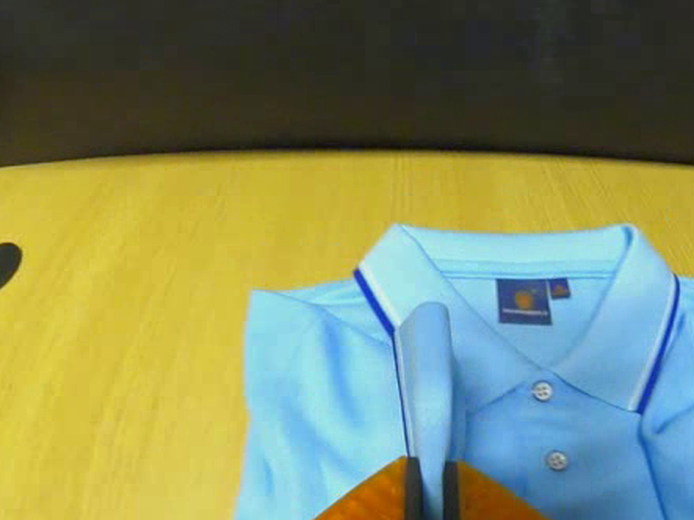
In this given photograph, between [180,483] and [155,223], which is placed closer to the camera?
[180,483]

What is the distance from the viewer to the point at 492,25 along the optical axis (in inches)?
9.39

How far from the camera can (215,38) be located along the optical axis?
0.262 meters

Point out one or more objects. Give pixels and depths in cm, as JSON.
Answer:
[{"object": "yellow table", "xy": [65, 400], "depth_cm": 20.7}, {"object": "light blue polo shirt", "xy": [566, 431], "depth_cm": 17.5}]

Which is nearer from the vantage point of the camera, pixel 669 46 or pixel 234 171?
pixel 669 46

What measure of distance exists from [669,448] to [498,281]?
0.413 feet

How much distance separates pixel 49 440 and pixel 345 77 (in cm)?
27.3

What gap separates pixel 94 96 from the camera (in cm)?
30.2

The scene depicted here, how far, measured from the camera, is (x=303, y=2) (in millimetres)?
240

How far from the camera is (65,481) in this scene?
0.176 m

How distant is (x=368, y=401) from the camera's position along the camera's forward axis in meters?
0.188

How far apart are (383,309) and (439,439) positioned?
10.1 cm

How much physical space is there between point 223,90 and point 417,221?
156 mm

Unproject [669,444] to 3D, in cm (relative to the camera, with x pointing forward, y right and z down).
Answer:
(15.1, 12.1, 8.2)

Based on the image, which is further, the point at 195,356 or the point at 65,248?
the point at 65,248

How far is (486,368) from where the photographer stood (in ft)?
0.663

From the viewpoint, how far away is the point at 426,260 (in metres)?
0.248

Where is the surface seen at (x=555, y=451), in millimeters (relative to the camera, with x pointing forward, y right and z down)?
(169, 78, 86)
